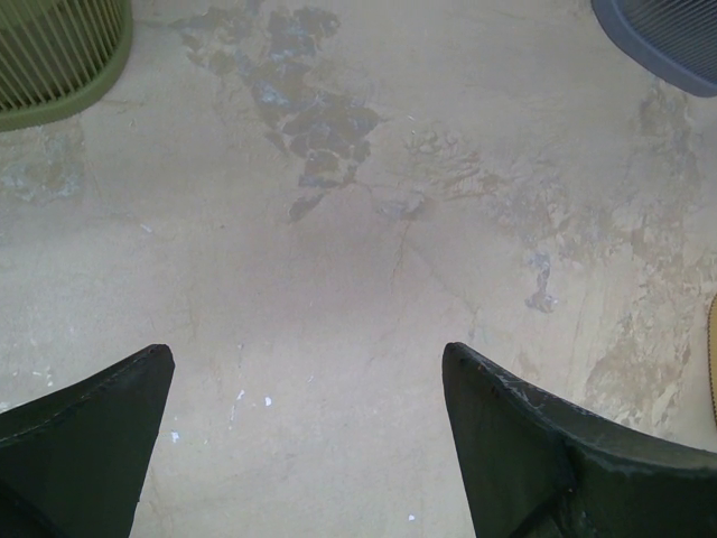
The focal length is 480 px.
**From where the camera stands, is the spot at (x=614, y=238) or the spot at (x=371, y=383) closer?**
spot at (x=371, y=383)

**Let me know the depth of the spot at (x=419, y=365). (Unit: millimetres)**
417

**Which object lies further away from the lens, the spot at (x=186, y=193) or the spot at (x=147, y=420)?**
spot at (x=186, y=193)

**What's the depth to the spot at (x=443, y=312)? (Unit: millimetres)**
427

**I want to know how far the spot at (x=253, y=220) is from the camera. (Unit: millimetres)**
366

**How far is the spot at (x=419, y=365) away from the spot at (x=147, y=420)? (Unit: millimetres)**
318

